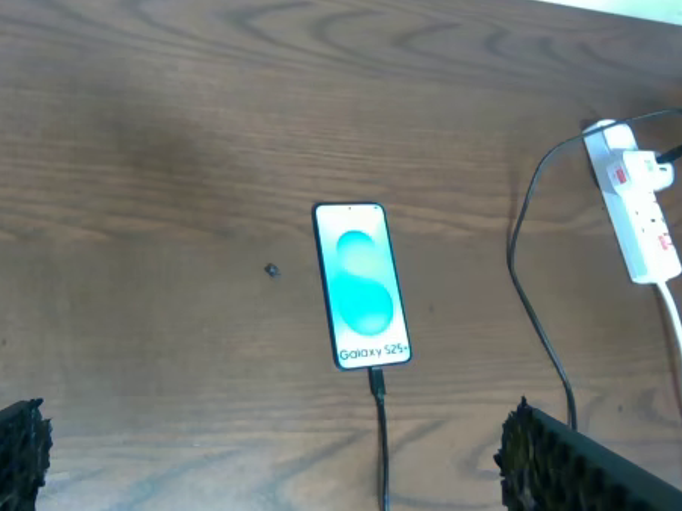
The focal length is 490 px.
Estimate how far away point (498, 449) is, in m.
0.462
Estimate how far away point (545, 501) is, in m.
0.082
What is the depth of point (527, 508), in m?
0.087
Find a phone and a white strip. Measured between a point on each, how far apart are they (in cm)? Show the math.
Phone: at (357, 265), depth ≈ 47.1 cm
White strip: at (663, 288), depth ≈ 56.7 cm
Offset in the image plane ≈ 37.4 cm
Depth offset = 56.7 - 47.1 = 9.6 cm
Straight-line distance = √(offset in the image plane² + depth offset²) = √(37.4² + 9.6²) = 38.6 cm
